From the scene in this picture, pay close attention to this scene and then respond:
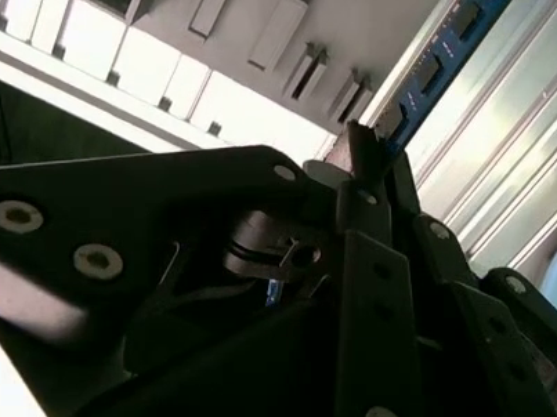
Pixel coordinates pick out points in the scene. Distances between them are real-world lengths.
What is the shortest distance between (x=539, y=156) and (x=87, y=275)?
1.328 feet

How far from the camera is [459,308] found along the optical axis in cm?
9.4

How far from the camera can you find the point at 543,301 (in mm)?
116

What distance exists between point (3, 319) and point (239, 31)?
0.325m

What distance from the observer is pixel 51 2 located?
0.379 meters

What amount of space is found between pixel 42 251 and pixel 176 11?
327mm

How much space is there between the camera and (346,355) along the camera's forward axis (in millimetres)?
73

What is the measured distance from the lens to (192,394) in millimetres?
66

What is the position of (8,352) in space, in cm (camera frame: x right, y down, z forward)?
(-3.3, 1.8, 7.0)

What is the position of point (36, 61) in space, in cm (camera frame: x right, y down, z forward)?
(-17.1, -10.5, 40.3)

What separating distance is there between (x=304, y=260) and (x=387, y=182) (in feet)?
0.132

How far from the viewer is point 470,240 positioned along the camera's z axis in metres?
0.453

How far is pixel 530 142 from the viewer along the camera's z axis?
39.9 cm

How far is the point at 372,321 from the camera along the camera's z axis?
0.264ft

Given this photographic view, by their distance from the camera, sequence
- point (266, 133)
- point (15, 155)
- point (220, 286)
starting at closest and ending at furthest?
point (220, 286), point (266, 133), point (15, 155)

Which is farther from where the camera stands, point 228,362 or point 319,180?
point 319,180

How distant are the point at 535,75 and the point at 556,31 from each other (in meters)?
0.032

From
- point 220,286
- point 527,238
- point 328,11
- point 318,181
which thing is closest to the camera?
point 220,286

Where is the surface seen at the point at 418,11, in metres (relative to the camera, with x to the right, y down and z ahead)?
(0.092, -0.130, 0.351)

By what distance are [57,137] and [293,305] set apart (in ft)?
4.430

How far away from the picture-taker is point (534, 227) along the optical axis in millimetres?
438

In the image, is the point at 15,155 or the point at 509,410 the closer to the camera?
the point at 509,410

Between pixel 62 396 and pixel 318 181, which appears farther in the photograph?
pixel 318 181
